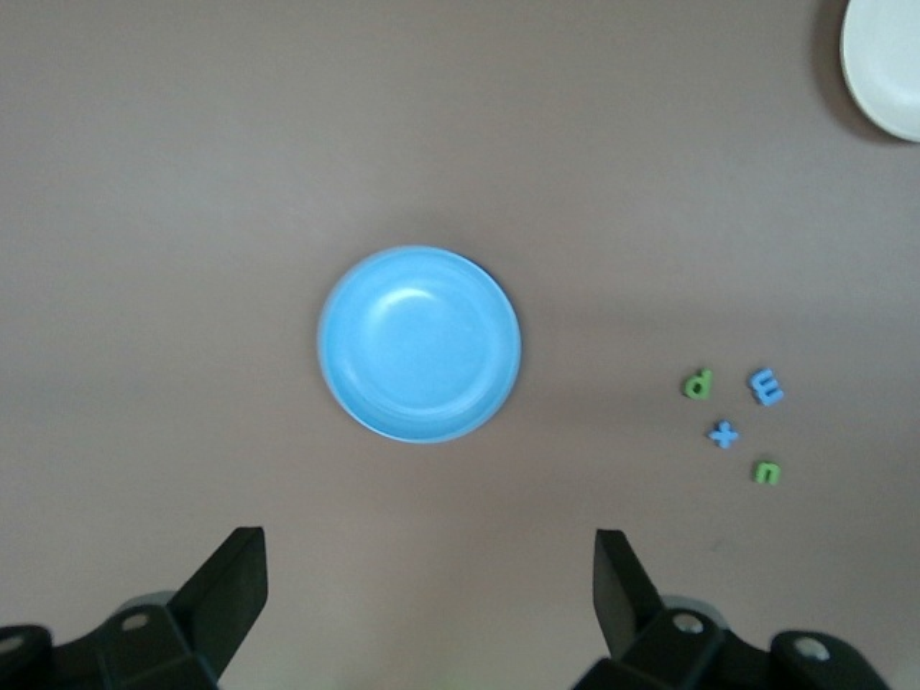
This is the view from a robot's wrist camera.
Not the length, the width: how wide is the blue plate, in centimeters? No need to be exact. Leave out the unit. 20
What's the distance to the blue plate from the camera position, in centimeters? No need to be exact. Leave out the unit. 58
